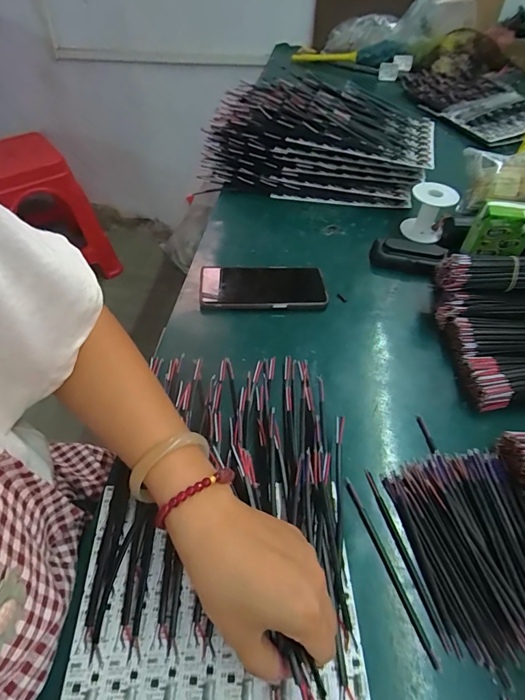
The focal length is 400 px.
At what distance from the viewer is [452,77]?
3.082 ft

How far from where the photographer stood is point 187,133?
1.412 m

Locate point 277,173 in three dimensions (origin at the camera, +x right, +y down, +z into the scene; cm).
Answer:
(2.5, -29.9, 67.1)

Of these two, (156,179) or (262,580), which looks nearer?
(262,580)

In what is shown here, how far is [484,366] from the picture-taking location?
423 mm

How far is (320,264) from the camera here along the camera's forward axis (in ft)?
1.840

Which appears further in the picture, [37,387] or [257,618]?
[37,387]

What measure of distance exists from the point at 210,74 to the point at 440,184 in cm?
96.5

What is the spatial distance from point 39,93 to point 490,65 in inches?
56.75

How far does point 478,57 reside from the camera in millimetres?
923

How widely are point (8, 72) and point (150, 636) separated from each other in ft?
5.888

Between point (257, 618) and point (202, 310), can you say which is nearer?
point (257, 618)

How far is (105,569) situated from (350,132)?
66.8cm

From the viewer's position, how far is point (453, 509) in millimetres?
341

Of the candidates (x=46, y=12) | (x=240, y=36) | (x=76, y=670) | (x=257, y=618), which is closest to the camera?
(x=257, y=618)

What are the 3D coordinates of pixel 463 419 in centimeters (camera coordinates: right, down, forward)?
(21.0, 7.3, 41.4)

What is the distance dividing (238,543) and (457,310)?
37.2 cm

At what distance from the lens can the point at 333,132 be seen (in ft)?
2.075

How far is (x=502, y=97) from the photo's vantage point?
84.6 centimetres

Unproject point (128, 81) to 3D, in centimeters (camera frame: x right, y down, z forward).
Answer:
(-45.2, -90.9, 133.9)

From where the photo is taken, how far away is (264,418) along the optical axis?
1.227 ft

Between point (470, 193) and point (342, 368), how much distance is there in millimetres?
409

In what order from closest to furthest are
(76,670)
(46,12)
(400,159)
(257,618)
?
(257,618) < (76,670) < (400,159) < (46,12)
